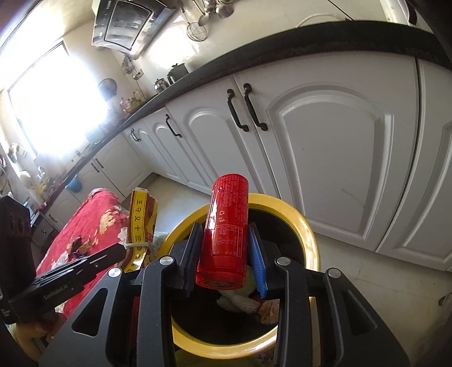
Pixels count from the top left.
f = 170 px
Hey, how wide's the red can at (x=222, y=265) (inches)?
1.1 in
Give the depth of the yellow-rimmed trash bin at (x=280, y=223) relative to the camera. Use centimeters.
26.3 cm
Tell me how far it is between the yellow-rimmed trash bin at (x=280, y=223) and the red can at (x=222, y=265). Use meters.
0.193 m
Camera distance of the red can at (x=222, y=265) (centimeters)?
9.3 cm
